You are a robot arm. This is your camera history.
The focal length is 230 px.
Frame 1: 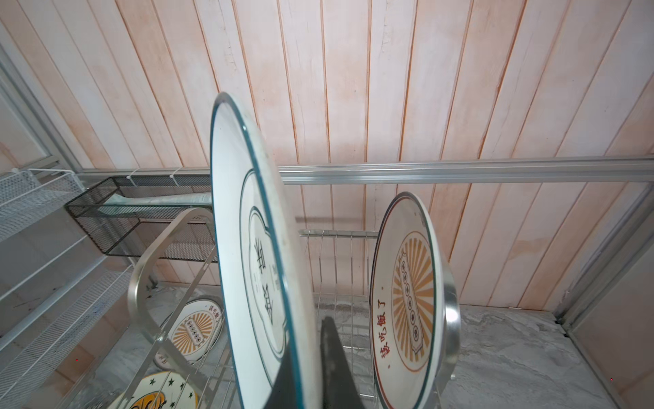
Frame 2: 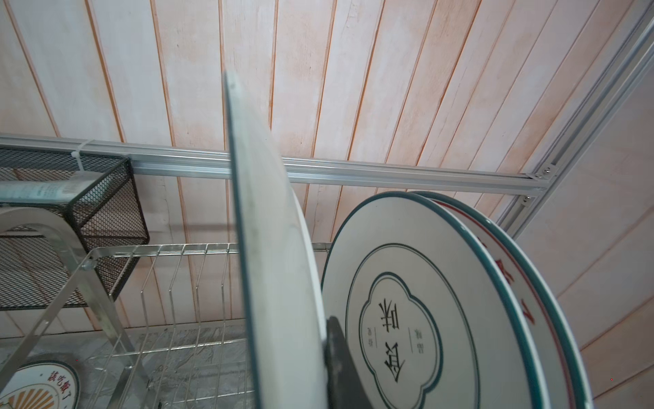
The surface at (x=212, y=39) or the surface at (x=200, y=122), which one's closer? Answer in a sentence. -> Of the surface at (x=212, y=39) and the surface at (x=200, y=122), the one nearer the lens is the surface at (x=212, y=39).
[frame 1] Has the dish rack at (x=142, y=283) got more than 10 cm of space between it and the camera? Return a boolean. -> true
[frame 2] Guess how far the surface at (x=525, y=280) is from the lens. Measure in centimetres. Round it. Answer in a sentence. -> Seen from the camera, the surface at (x=525, y=280) lies at a depth of 11 cm.
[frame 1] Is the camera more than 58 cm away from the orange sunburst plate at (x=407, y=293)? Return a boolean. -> false
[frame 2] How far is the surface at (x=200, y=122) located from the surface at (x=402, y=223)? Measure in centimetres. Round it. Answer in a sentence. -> A straight line from the surface at (x=200, y=122) to the surface at (x=402, y=223) would be 32 cm long.
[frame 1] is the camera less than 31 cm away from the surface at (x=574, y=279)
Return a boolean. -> false
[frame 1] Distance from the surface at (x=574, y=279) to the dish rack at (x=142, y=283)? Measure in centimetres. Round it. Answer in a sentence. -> The dish rack at (x=142, y=283) and the surface at (x=574, y=279) sit about 84 cm from each other.
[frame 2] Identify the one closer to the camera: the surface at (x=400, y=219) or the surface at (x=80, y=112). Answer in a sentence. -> Of the surface at (x=400, y=219) and the surface at (x=80, y=112), the one in front from the camera's view is the surface at (x=400, y=219).
